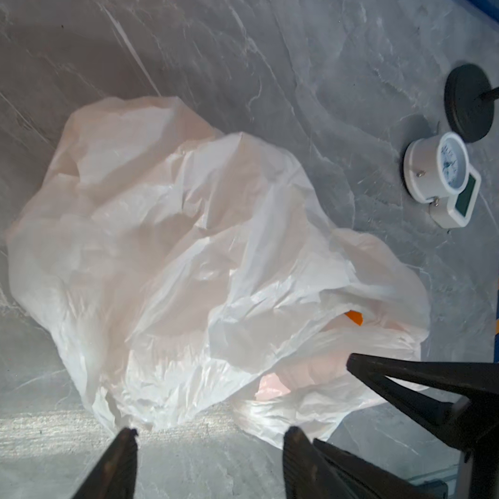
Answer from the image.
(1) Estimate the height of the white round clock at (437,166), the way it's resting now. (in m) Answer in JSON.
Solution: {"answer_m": 0.051}
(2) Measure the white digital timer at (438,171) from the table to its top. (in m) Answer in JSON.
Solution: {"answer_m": 0.051}
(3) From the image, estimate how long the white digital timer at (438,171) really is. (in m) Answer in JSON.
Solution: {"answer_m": 0.142}
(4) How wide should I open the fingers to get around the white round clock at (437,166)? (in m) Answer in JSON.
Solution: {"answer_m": 0.096}
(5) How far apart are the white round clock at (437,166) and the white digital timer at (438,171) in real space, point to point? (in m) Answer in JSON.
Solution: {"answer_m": 0.006}
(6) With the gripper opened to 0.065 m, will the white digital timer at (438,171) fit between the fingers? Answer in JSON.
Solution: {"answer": false}
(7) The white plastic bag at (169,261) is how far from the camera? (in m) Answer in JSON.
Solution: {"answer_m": 0.157}
